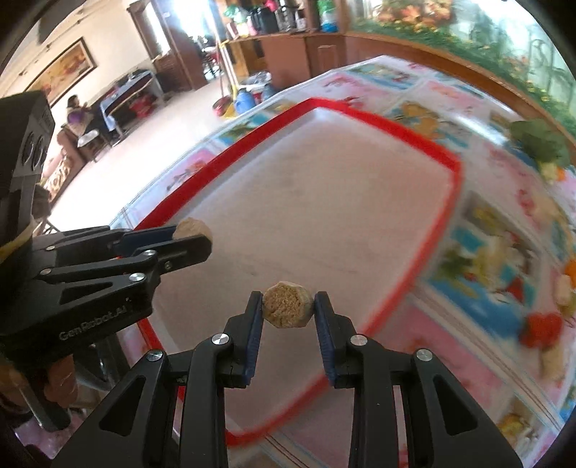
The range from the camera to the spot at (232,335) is 3 inches.
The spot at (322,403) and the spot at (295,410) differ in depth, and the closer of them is the spot at (295,410).
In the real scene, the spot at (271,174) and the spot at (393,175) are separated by 5 inches, point to point.
